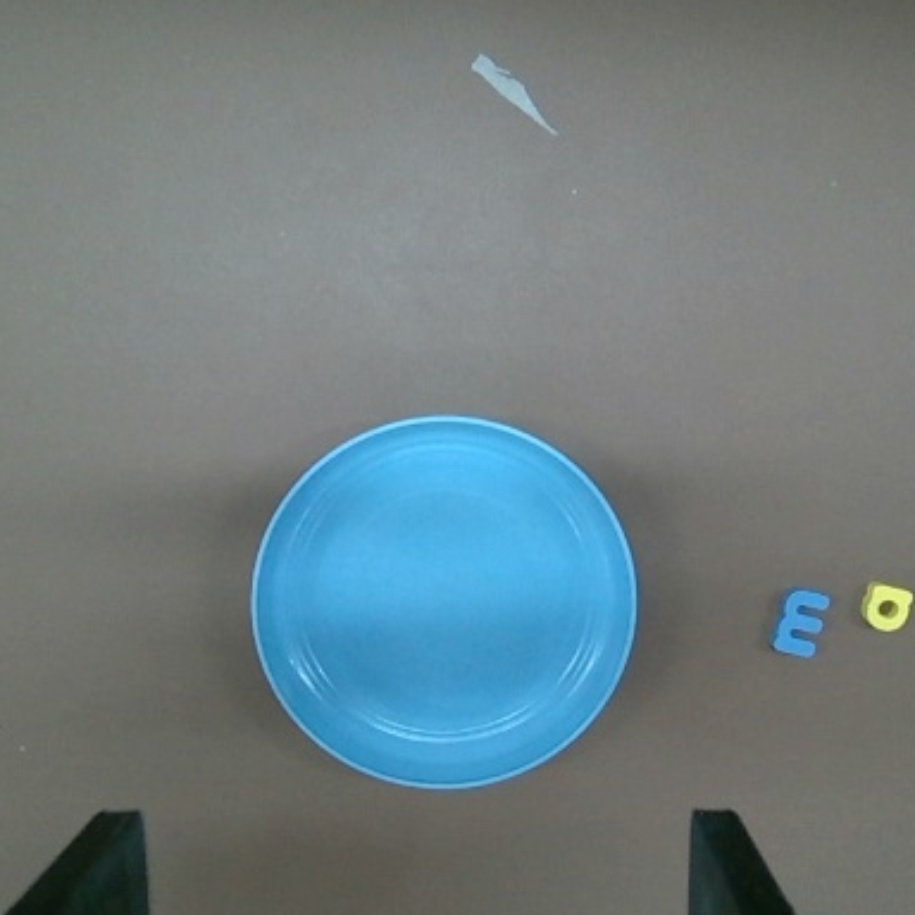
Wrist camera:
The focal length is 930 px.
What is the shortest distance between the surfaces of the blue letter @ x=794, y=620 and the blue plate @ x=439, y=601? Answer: 8.5 cm.
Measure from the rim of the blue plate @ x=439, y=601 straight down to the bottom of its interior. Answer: 1.6 cm.
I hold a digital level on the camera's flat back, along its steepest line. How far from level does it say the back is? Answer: 8 degrees.
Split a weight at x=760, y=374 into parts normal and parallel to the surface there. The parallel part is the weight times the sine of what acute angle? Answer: 0 degrees.
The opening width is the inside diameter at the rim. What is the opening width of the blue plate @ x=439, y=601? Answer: 18.8 cm.
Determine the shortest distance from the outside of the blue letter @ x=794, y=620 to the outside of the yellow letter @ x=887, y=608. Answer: 1.6 cm.
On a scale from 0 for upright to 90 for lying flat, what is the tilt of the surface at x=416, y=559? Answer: 89 degrees.
